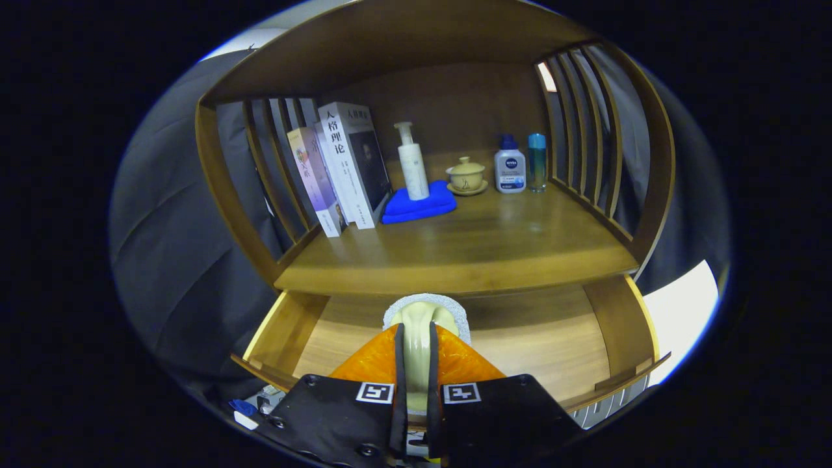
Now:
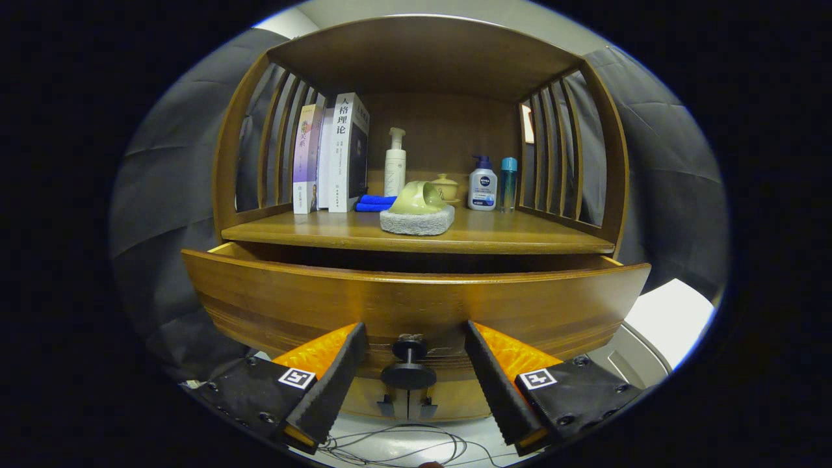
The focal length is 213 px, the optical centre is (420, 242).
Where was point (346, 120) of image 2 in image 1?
[340, 137]
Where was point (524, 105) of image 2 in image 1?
[541, 66]
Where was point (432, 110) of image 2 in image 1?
[435, 84]
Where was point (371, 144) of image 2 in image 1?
[381, 136]
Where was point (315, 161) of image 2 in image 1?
[328, 183]
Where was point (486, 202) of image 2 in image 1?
[515, 185]
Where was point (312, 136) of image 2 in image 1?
[314, 161]
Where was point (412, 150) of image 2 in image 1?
[426, 132]
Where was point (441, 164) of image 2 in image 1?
[461, 142]
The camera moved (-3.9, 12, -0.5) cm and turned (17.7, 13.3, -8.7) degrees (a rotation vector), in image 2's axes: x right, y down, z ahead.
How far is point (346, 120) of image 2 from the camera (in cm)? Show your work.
In image 1: (340, 137)
Lens distortion: too large to triangulate
Depth by eye ≈ 29.7 cm
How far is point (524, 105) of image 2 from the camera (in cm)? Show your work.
In image 1: (541, 66)
Lens distortion: too large to triangulate
Depth by eye ≈ 40.5 cm
